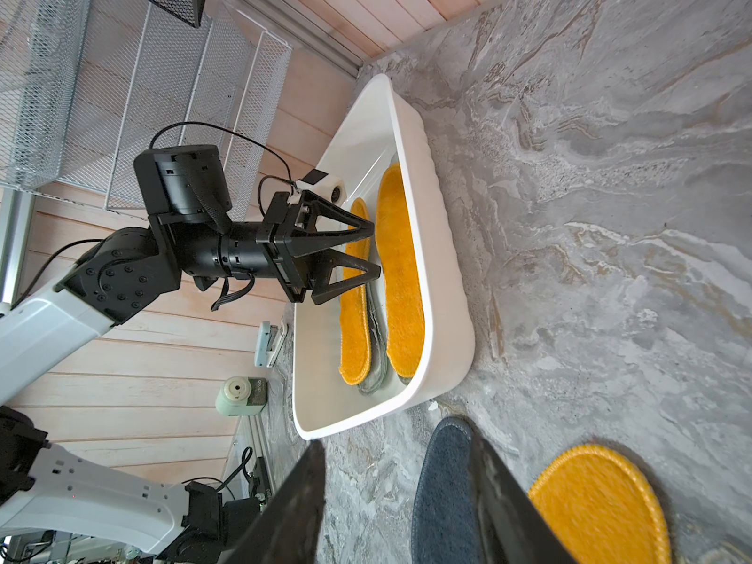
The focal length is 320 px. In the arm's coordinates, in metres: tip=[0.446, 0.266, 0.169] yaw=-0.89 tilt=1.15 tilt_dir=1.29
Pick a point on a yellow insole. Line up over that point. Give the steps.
Yellow insole: pixel (592, 496)
Spot straight below the gripper: (609, 439)
Error right in the image ≈ -0.013 m
Error up in the image ≈ -0.027 m
Image right, in the arm's axes = (cos(yaw), sin(yaw)) = (cos(-0.89), sin(-0.89)) = (0.629, -0.777)
Image up, in the arm's axes = (-sin(yaw), cos(yaw)) = (0.777, 0.629)
Move = error right × image right + error up × image up = -0.013 × (0.629, -0.777) + (-0.027) × (0.777, 0.629) = (-0.029, -0.007) m
Target = tip + move = (0.446, 0.266) + (-0.029, -0.007) = (0.417, 0.259) m
Distance to move = √((-0.029)² + (-0.007)²) = 0.030 m
Lined up before the move (within 0.02 m)? 0.030 ≥ 0.02, so no
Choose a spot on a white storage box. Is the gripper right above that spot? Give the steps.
White storage box: pixel (379, 136)
Spot straight below the gripper: (609, 439)
Error right in the image ≈ -0.193 m
Error up in the image ≈ 0.335 m
Image right, in the arm's axes = (cos(yaw), sin(yaw)) = (cos(-0.89), sin(-0.89)) = (0.629, -0.777)
Image up, in the arm's axes = (-sin(yaw), cos(yaw)) = (0.777, 0.629)
Move = error right × image right + error up × image up = -0.193 × (0.629, -0.777) + 0.335 × (0.777, 0.629) = (0.139, 0.361) m
Target = tip + move = (0.446, 0.266) + (0.139, 0.361) = (0.585, 0.627) m
Distance to move = √(0.139² + 0.361²) = 0.387 m
Lined up (within 0.02 m)? 0.387 ≥ 0.02, so no
